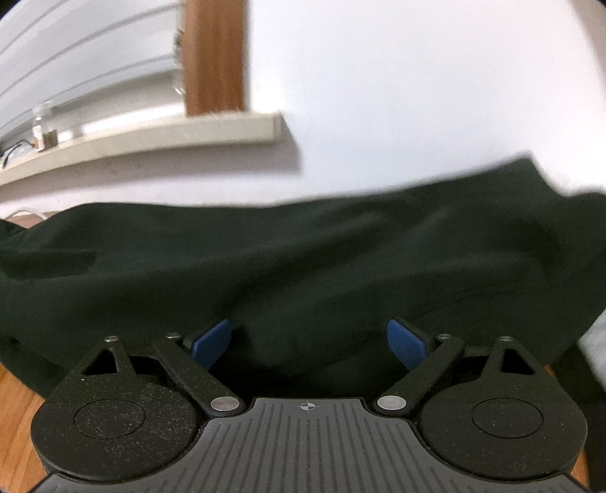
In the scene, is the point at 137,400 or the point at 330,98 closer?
the point at 137,400

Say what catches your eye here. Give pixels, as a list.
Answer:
- garment [303, 258]

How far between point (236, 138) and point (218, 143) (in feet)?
0.09

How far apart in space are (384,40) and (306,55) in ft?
0.27

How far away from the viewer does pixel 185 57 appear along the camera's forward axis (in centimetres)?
22.2

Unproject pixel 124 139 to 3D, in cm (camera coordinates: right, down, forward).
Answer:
(-22.9, -14.5, 27.4)

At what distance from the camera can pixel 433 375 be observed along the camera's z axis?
0.222ft

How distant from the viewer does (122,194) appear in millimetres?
323

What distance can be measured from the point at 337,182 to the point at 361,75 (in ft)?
0.40

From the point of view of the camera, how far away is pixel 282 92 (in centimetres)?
25.8

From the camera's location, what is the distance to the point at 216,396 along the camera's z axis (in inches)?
2.39

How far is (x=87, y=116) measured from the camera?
33.8cm

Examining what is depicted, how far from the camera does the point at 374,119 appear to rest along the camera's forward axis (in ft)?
0.88

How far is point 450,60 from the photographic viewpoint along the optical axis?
0.22 m

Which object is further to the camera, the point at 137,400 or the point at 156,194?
the point at 156,194

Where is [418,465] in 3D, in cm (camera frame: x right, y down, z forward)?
(2.0, 3.9, 4.0)

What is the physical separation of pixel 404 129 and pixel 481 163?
0.10 metres

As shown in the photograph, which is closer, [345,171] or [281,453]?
[281,453]
